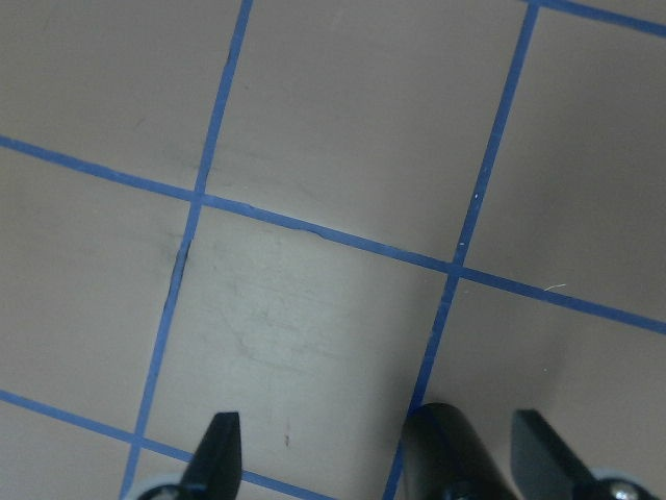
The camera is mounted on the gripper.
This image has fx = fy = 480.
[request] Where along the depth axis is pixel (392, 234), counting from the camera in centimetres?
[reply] 42.5 centimeters.
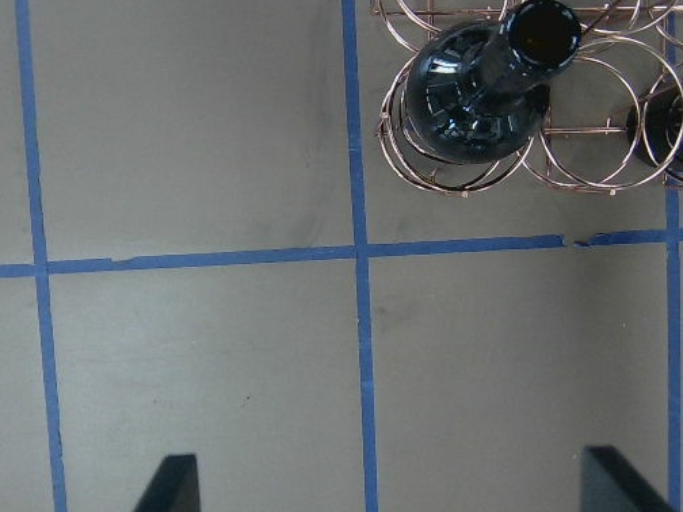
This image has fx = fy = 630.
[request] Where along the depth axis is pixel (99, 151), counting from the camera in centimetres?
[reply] 46.9 centimeters.
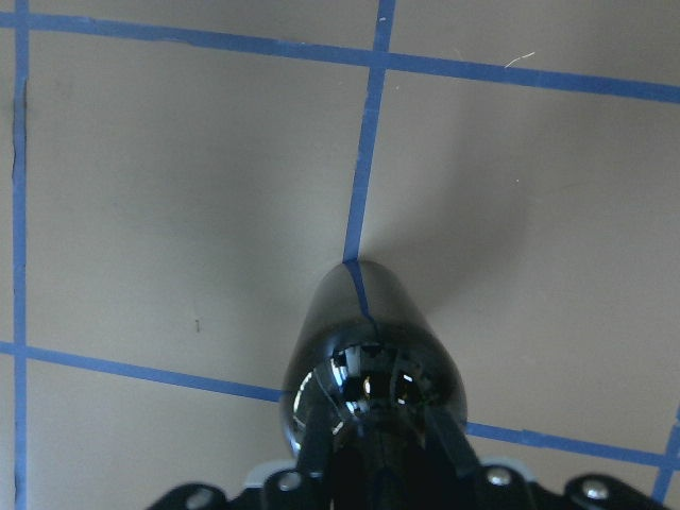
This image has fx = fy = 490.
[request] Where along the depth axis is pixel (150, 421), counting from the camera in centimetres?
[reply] 37.4 centimeters.
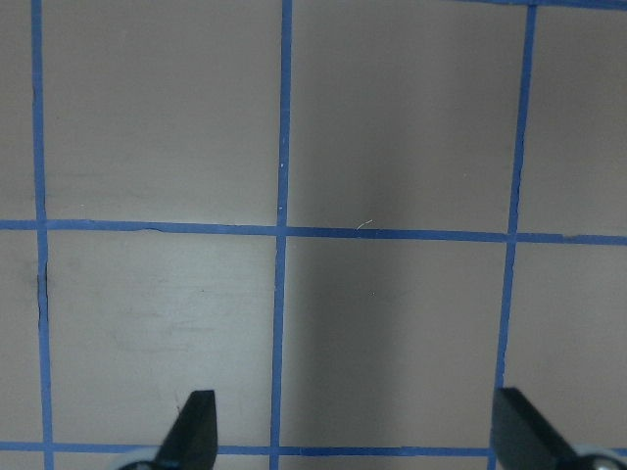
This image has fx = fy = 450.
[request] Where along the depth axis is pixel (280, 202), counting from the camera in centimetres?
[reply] 46.0 centimeters.
